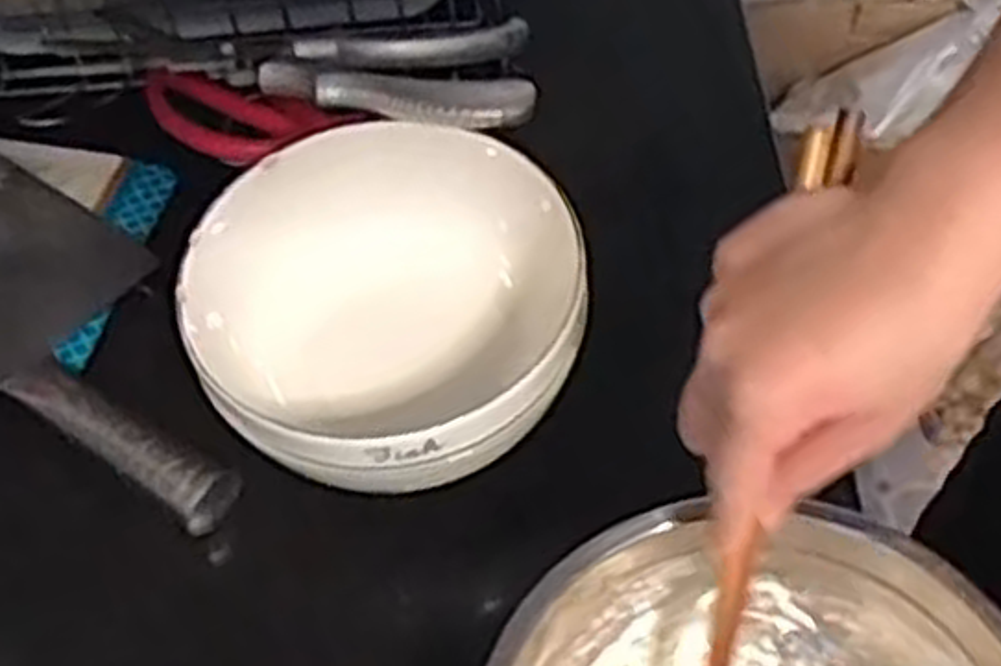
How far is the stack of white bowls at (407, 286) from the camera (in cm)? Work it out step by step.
Endpoints: (175, 306), (590, 306)
Actual span ≈ 17.2 cm
Span in the image = 590 - 175 = 415 px
Focal length ≈ 1280 px
Depth = focal length * actual span / span in the image = 1280 * 17.2 / 415 = 53.1 cm
